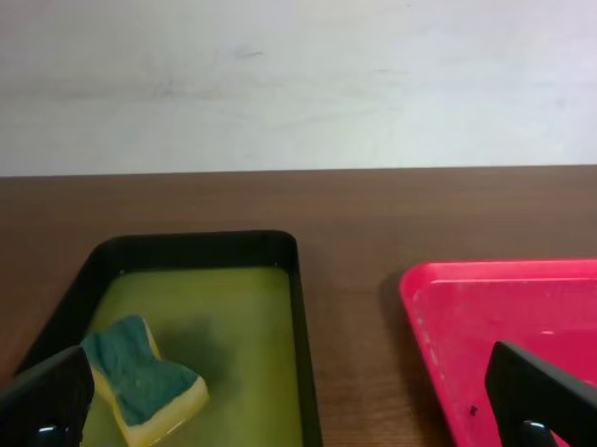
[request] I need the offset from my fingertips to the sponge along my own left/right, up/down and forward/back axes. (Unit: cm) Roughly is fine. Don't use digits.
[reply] left: eight centimetres, down: thirteen centimetres, forward: eleven centimetres
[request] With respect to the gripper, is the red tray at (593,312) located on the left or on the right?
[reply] right
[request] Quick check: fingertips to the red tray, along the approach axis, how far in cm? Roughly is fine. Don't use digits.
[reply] twenty-one centimetres
